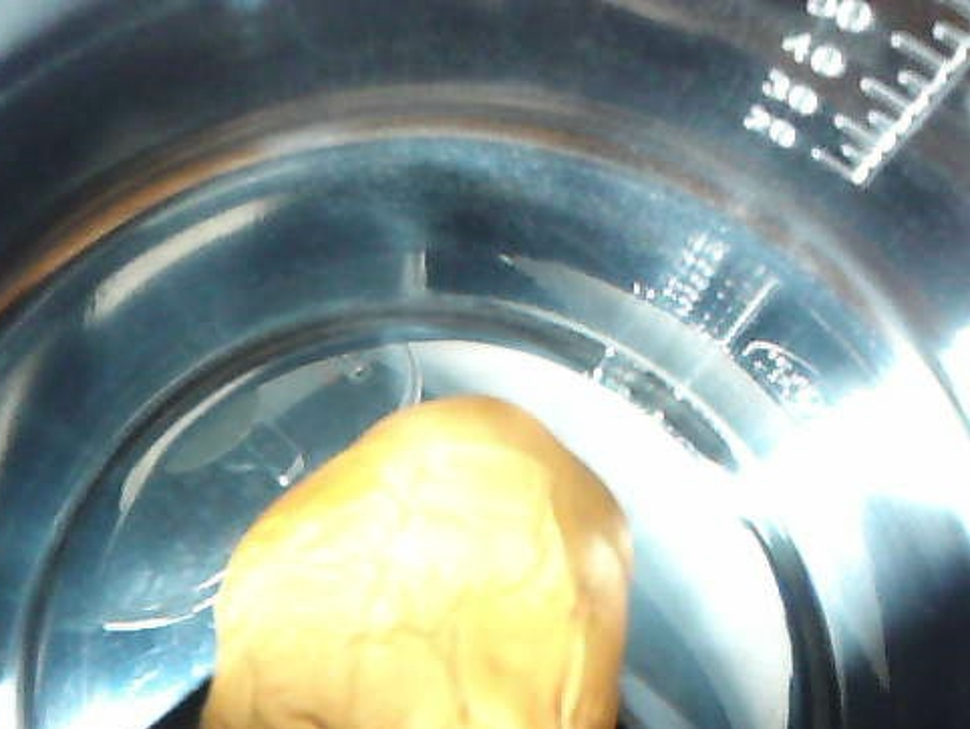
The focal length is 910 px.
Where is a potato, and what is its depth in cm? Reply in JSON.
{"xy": [407, 723], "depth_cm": 8.7}
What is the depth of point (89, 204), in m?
0.143
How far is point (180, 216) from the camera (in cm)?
14.9
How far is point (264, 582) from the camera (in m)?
0.095
